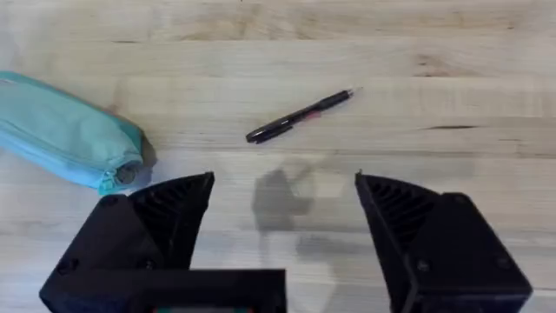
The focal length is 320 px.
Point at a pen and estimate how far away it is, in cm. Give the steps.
Pixel: (299, 116)
Endpoints: (248, 141), (354, 91)
Size in the image = √((354 − 248)² + (141 − 91)²) = 117 px
Real size ≈ 13.5 cm
Depth = focal length × real size / size in the image = 320 × 13.5 / 117 = 36.9 cm
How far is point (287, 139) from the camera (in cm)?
37.4
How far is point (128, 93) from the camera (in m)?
0.396
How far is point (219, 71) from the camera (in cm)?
38.8
